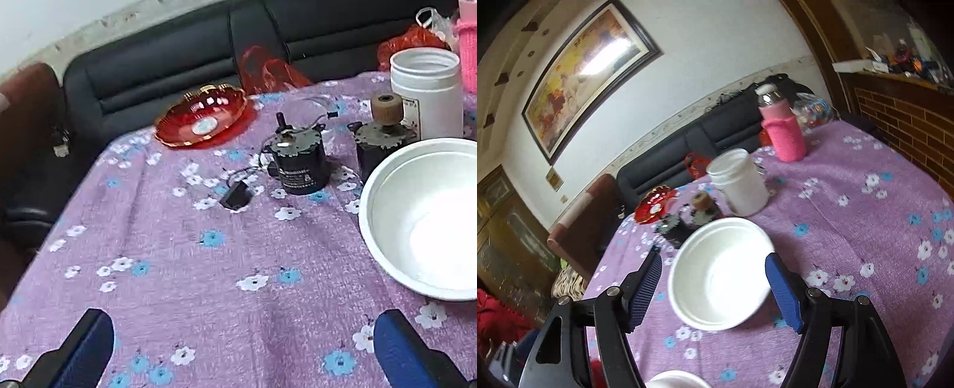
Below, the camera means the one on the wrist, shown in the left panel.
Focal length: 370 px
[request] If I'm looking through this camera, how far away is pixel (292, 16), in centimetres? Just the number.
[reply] 127.0
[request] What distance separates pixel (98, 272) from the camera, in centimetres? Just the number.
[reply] 39.6
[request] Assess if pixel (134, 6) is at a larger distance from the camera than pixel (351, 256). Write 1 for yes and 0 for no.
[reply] 1
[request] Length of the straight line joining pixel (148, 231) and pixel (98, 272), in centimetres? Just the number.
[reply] 7.8
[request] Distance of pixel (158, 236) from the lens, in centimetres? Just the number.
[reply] 41.8
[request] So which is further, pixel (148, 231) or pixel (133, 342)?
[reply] pixel (148, 231)
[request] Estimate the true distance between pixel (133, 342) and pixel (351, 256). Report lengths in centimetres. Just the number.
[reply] 21.2
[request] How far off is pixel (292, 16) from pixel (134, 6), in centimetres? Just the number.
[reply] 74.1
